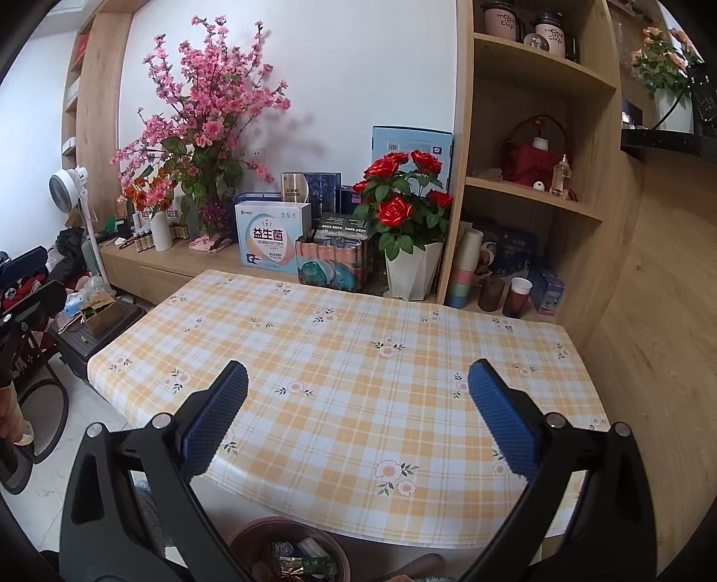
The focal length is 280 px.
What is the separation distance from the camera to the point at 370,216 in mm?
681

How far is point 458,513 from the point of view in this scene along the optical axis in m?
0.27

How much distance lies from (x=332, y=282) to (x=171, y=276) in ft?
2.41

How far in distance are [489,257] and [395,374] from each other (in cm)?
55.0

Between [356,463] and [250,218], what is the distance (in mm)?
810

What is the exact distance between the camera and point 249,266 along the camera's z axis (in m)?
0.97

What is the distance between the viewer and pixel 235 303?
2.313 feet

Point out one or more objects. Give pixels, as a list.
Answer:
- brown round bin (291, 555)
- white fan (66, 188)

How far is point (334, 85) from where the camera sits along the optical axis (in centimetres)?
84.1

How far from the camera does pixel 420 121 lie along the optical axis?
83.7cm

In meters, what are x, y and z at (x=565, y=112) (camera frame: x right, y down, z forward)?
(0.716, -0.607, 0.605)

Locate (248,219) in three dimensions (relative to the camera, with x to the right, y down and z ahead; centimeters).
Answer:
(-37.8, -23.3, 87.6)

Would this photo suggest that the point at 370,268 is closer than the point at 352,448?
No

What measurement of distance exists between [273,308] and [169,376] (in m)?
0.33

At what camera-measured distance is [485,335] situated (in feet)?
2.05

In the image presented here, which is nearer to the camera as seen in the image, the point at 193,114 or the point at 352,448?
the point at 352,448

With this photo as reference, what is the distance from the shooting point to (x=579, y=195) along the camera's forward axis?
59.2 centimetres

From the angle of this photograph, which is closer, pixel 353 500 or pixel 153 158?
pixel 353 500
